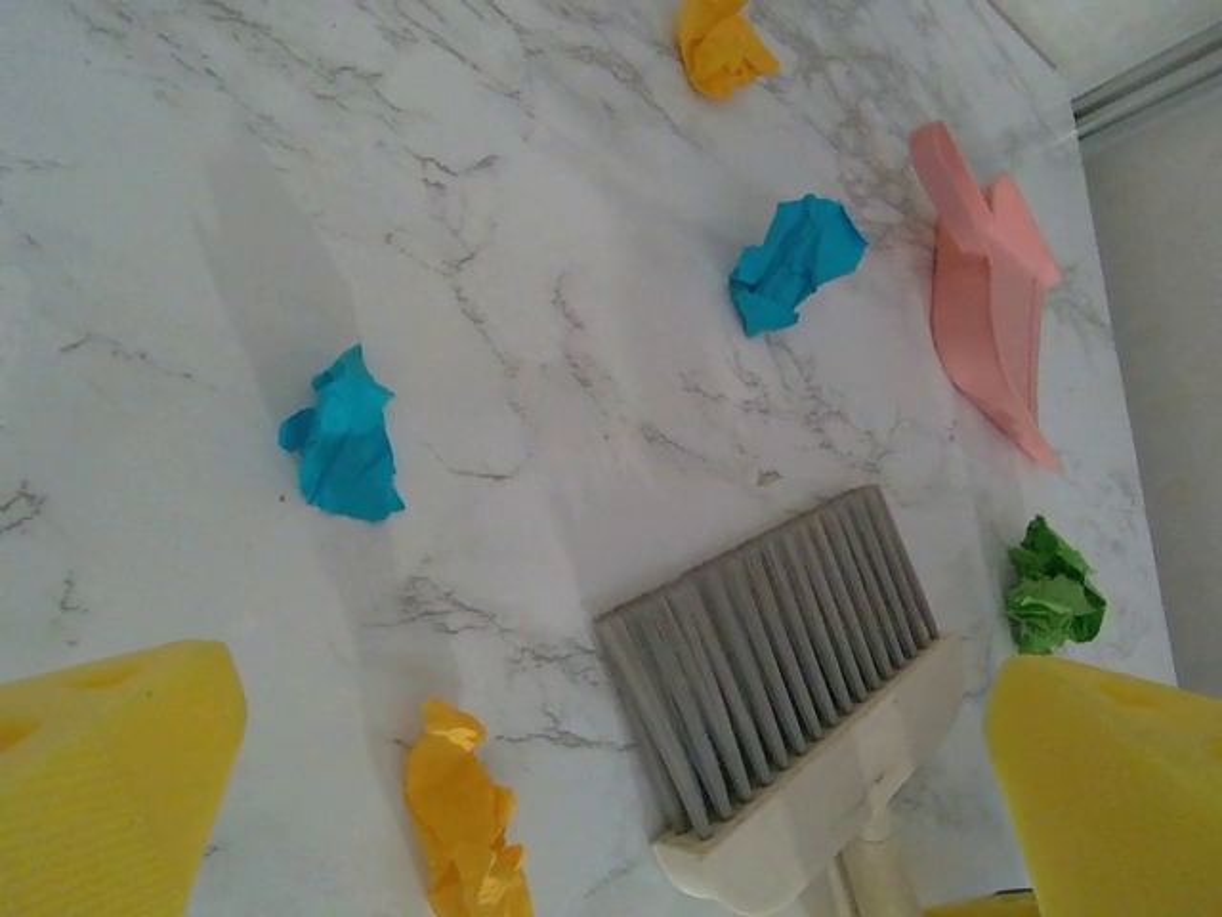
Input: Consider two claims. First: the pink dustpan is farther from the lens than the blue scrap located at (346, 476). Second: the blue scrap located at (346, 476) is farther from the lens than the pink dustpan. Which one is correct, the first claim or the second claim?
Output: The first claim
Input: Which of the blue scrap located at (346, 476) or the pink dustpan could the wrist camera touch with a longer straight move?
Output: The pink dustpan
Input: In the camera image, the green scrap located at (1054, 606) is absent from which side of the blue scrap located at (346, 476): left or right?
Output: Left
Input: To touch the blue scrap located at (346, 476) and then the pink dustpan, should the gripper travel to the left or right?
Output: Right
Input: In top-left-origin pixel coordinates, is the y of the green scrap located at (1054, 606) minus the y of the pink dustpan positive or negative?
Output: Positive
